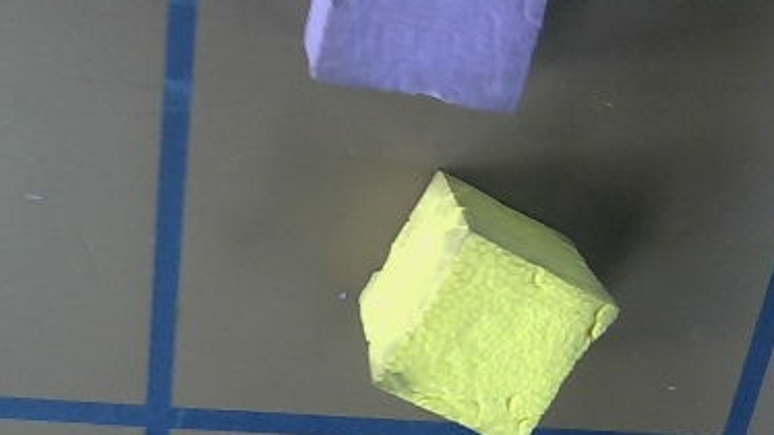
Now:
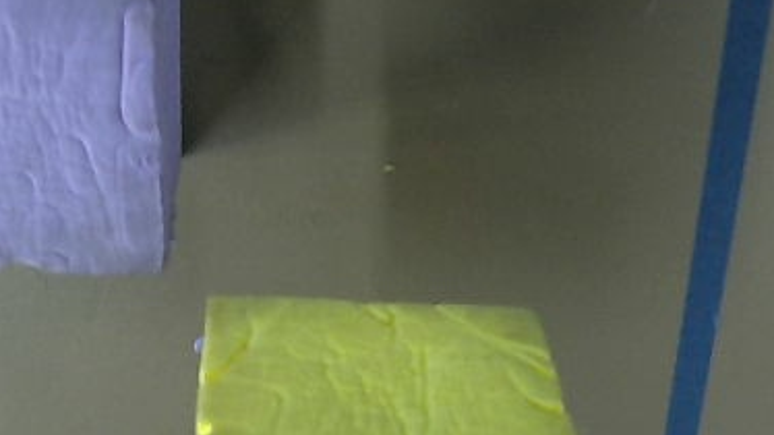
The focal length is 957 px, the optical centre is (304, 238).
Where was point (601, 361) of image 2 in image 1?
[716, 277]
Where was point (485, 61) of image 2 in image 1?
[684, 42]
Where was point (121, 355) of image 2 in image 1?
[388, 216]
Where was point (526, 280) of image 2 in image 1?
[678, 205]
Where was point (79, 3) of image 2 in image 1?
out of view
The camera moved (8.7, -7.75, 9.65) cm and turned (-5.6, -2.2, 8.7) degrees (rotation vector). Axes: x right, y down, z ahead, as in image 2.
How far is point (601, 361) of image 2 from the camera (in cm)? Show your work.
Match in image 1: (716, 277)
Lens distortion: small
With the camera's turn undone = (716, 277) rotated by (5.6, 2.2, -8.7) degrees = (756, 117)
Shift in y = 117 - 361 = -244 px
Pixels from centre = 117 - 238 = -121 px
Depth = (focal length * move down - pixels from centre * move ahead) / shift = (957 * (-7.75) - (-121) * 9.65) / (-244) = (-7416.75 - (-1167.65)) / (-244) = -6249.1 / (-244) = 25.6 cm
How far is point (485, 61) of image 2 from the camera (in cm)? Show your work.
Match in image 1: (684, 42)
Lens distortion: small
With the camera's turn undone = (684, 42) rotated by (5.6, 2.2, -8.7) degrees = (696, -123)
Shift in x = 696 - 485 = 211 px
Pixels from centre = 696 - 304 = 392 px
Depth = (focal length * move right - pixels from centre * move ahead) / shift = (957 * 8.7 - 392 * 9.65) / 211 = (8325.9 - 3782.8) / 211 = 4543.1 / 211 = 21.5 cm
